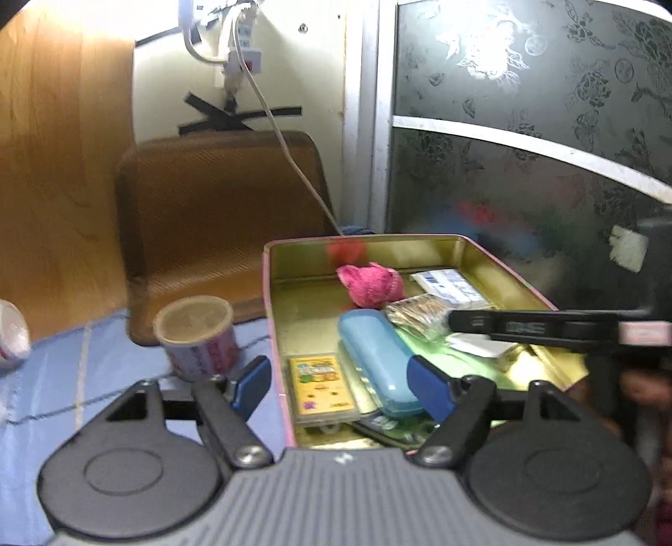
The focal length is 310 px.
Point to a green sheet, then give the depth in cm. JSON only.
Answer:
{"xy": [424, 340], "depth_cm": 31.2}

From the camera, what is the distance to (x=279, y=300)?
0.40 m

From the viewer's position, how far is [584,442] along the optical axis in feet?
0.16

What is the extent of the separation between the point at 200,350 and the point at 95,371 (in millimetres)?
166

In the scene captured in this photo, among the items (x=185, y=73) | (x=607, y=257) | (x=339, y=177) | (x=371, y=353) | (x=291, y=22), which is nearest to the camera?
(x=371, y=353)

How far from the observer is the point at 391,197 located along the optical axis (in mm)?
624

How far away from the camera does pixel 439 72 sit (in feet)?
1.41

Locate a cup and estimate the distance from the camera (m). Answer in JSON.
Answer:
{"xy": [198, 336], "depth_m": 0.264}

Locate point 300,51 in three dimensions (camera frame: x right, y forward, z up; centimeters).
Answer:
(-7.9, 45.4, 43.7)

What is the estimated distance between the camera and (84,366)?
0.905ft

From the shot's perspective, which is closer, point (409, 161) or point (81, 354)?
point (81, 354)

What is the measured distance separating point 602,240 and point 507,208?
16.3 cm

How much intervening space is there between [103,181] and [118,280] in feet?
0.53

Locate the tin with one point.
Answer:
[271,303]

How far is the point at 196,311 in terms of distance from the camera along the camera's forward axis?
11.81 inches

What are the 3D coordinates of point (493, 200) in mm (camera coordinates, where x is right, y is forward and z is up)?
(241, 449, 140)

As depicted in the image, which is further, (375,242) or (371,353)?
(375,242)

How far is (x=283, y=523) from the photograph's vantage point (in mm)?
40

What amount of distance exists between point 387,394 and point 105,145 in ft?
1.62

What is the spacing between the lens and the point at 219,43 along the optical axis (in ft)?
1.12
